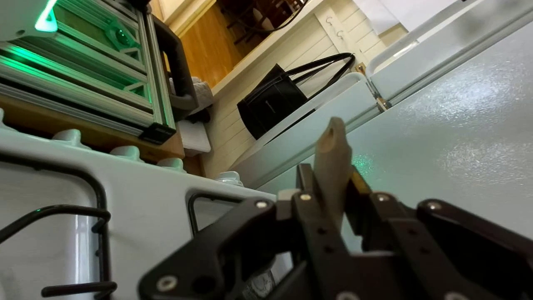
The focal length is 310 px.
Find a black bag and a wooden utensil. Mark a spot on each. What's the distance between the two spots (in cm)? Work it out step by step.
Black bag: pixel (270, 101), depth: about 158.3 cm
Wooden utensil: pixel (332, 156), depth: about 14.4 cm
Difference across the image: about 25.8 cm
Depth difference = 158.3 - 14.4 = 143.9 cm
Distance = sqrt(difference across the image^2 + depth difference^2) = sqrt(25.8^2 + 143.9^2) = 146.2 cm
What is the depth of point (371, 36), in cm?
143.8
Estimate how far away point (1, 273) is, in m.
0.22
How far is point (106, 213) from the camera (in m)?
0.25
